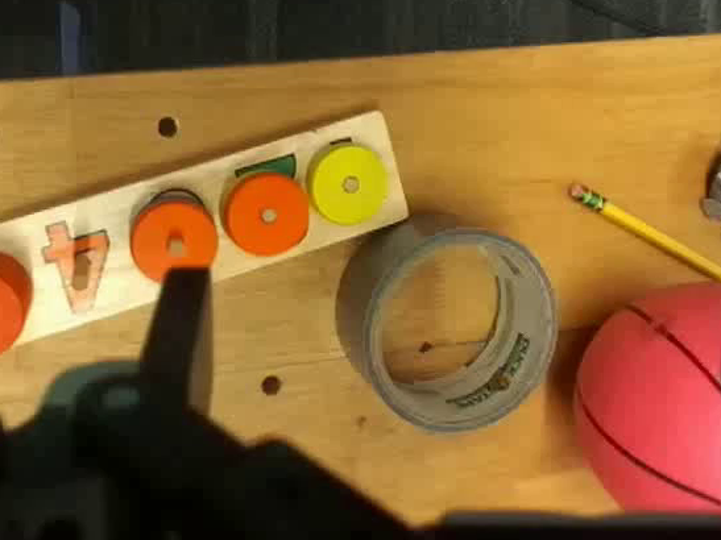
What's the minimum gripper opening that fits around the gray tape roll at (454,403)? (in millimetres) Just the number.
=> 98
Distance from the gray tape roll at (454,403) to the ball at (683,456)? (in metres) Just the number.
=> 0.099
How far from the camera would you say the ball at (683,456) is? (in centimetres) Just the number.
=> 39.0
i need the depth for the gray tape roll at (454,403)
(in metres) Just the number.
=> 0.442
